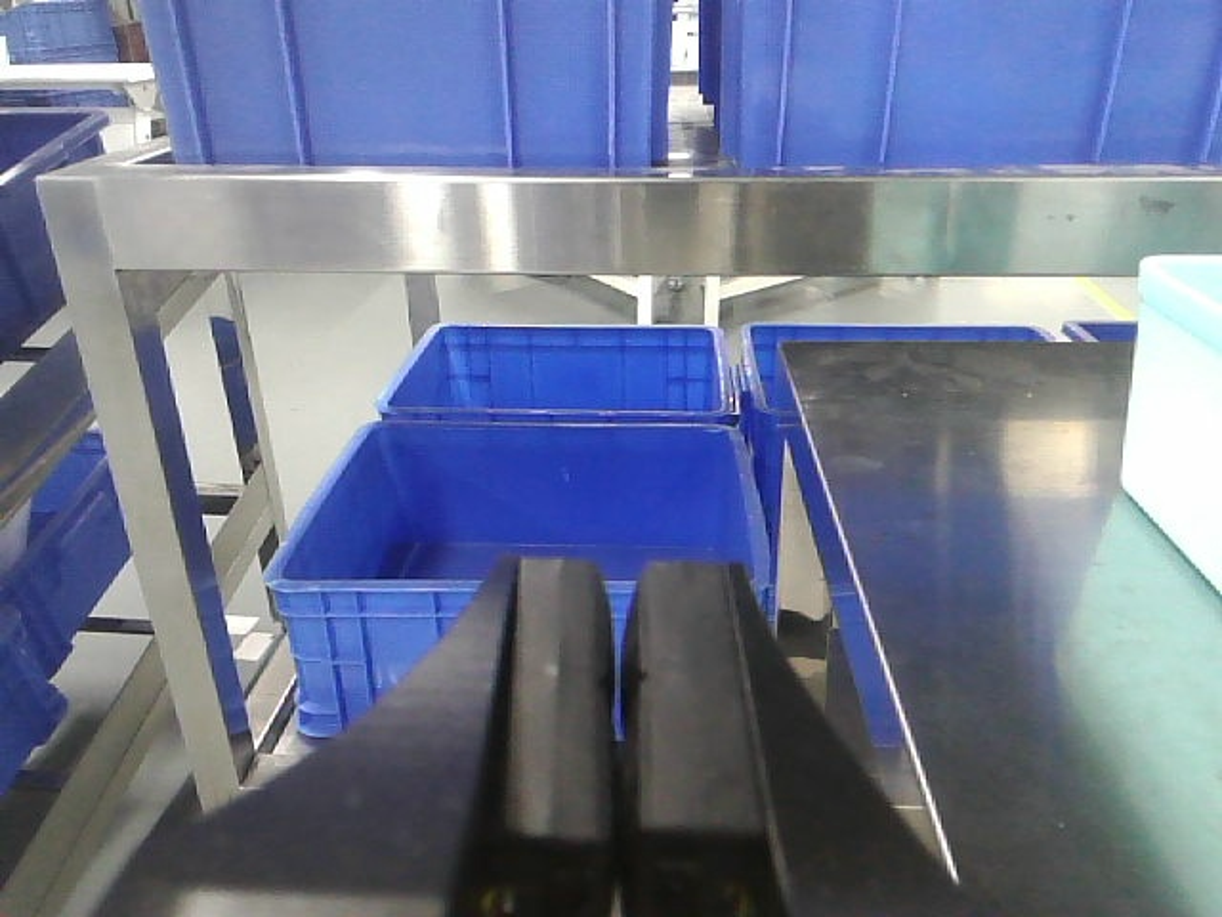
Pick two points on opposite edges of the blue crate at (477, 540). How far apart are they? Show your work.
Physical size ≈ 49.0 cm
Edge pixels: (278, 603), (746, 456)
Size in the image = sqrt((746 - 278)^2 + (603 - 456)^2) = 491 px
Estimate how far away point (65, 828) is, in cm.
101.3
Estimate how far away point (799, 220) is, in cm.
56.0
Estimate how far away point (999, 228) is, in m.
0.556
